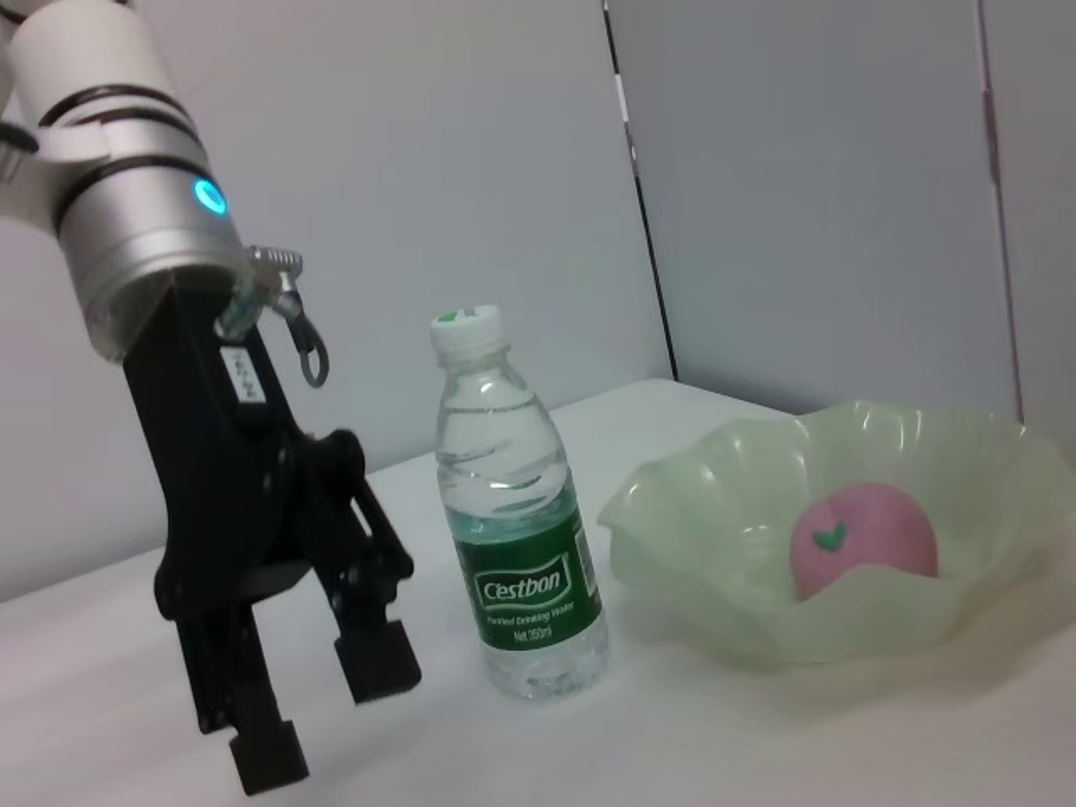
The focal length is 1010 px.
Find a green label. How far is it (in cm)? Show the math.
Pixel: (508, 538)
Edges: (472, 602), (592, 571)
Size in the image = sqrt((592 - 472)^2 + (602 - 571)^2) = 124 px
True size: about 5.6 cm
Depth = focal length * true size / size in the image = 1010 * 5.6 / 124 = 45.6 cm
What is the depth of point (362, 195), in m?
0.813
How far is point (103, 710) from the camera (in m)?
0.559
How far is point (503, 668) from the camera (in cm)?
46.7
